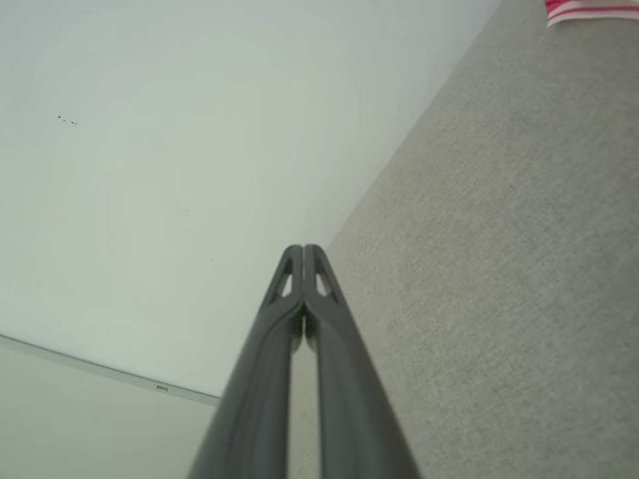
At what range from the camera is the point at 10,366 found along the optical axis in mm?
842

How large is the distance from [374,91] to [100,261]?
74.1 centimetres

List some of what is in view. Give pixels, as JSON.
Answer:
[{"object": "garment", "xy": [629, 10]}]

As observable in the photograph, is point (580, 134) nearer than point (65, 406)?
Yes

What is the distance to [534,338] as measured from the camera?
0.552ft

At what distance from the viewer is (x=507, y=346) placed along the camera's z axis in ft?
0.588

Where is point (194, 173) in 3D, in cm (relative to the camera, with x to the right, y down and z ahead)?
(-25.1, -13.4, 63.9)

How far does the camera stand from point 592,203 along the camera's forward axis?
0.549 feet

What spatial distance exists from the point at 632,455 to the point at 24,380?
1.252 m

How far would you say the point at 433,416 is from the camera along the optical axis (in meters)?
0.203

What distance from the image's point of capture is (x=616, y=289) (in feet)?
0.477

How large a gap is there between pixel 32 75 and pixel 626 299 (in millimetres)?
819

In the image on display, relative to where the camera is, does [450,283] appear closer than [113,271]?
Yes

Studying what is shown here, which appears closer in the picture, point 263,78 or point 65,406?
point 263,78

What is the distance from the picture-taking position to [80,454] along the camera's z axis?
3.086 feet

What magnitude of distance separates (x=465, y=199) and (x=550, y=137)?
0.215ft

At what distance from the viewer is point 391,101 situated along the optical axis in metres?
0.564

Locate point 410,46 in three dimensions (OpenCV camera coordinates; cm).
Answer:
(14.4, -30.6, 51.6)
